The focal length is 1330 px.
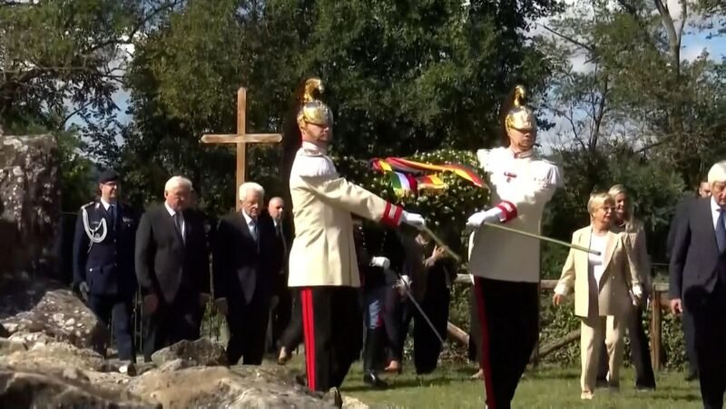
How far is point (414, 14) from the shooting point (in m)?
23.9

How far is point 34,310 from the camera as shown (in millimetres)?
9992

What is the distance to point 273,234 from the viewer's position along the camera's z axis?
36.6 feet

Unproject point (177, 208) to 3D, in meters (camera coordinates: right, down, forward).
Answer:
(-1.47, 0.03, 10.56)

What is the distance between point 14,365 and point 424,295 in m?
7.81

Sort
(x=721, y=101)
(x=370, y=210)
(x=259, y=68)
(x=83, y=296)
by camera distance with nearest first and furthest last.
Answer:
(x=370, y=210) < (x=83, y=296) < (x=259, y=68) < (x=721, y=101)

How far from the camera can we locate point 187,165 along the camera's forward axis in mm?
24141

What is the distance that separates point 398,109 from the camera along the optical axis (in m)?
23.2

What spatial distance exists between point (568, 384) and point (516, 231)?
461cm

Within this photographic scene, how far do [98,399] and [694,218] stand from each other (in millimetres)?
4481

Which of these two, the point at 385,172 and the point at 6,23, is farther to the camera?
the point at 6,23

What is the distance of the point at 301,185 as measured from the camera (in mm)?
7691

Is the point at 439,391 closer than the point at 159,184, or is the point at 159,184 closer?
the point at 439,391

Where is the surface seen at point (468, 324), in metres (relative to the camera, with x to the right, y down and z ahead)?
(1.28, 1.45, 16.14)

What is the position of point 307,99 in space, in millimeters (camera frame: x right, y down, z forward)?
(-334, -628, 7977)

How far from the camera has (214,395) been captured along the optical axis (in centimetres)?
642

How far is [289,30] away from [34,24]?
4.35 m

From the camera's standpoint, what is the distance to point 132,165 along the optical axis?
24.2 meters

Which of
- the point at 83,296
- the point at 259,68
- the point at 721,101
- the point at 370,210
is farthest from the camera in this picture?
the point at 721,101

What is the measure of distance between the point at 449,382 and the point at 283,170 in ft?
13.8

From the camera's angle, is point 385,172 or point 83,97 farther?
point 83,97

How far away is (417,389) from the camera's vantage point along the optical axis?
11508mm

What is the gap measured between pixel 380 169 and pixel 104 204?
3.41 meters
